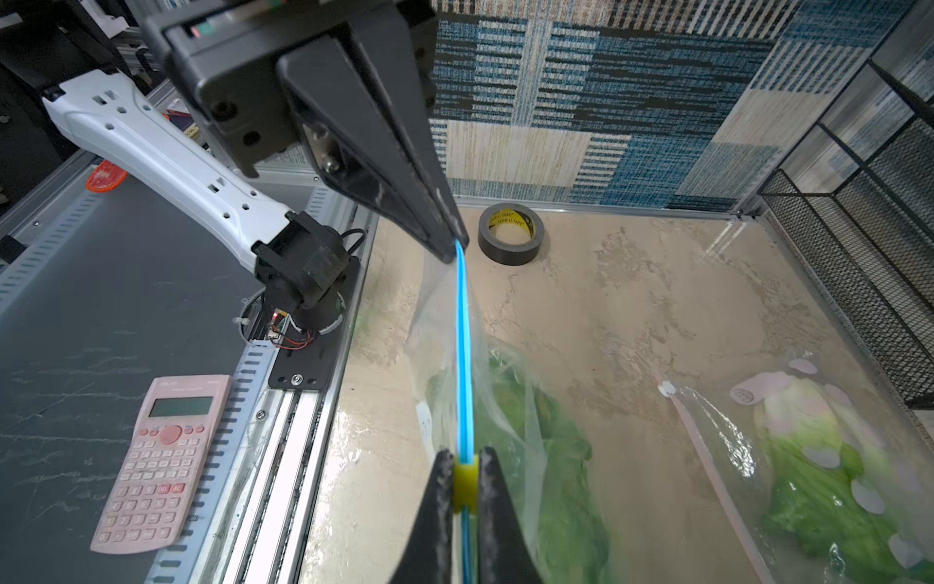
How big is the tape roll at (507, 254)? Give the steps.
Physical span: about 10.3 cm
Edges: (478, 230), (543, 238)
Apparent span = sqrt((543 - 478)^2 + (238 - 230)^2) = 65 px
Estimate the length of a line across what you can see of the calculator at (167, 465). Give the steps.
Physical span: about 8.1 cm
Edges: (128, 451), (199, 477)
Apparent span = sqrt((199 - 128)^2 + (477 - 451)^2) = 76 px
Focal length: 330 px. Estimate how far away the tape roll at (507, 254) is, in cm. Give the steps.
Depth = focal length * physical span / apparent span = 330 * 10.3 / 65 = 52.3 cm
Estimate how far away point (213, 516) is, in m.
0.327
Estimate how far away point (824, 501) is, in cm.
29.6
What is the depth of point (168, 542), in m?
0.305
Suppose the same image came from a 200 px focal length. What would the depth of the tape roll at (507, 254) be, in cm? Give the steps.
Depth = focal length * physical span / apparent span = 200 * 10.3 / 65 = 31.7 cm
